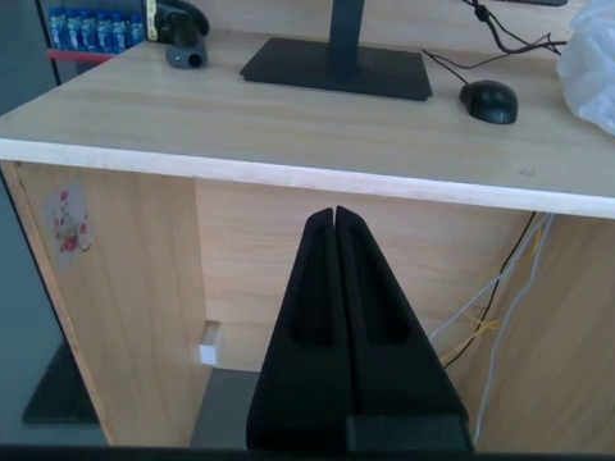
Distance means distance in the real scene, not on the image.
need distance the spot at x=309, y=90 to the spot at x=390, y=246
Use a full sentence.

The real-world distance between the spot at x=309, y=90 and the spot at x=390, y=246 is approximately 512 mm.

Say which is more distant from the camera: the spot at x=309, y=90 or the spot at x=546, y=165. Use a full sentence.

Seen from the camera, of the spot at x=309, y=90 and the spot at x=546, y=165 the further one is the spot at x=309, y=90.

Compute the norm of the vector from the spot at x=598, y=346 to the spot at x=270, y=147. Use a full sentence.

The spot at x=270, y=147 lies at a distance from the spot at x=598, y=346 of about 646 mm.

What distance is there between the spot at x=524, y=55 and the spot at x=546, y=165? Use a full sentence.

distance from the spot at x=524, y=55 to the spot at x=546, y=165 is roughly 416 mm

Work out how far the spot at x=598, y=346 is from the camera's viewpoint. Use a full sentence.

The image puts the spot at x=598, y=346 at a depth of 664 mm.

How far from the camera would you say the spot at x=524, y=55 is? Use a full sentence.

Seen from the camera, the spot at x=524, y=55 lies at a depth of 676 mm.

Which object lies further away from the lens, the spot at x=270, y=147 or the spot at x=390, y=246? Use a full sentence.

Comparing the spot at x=390, y=246 and the spot at x=270, y=147, the more distant object is the spot at x=390, y=246.

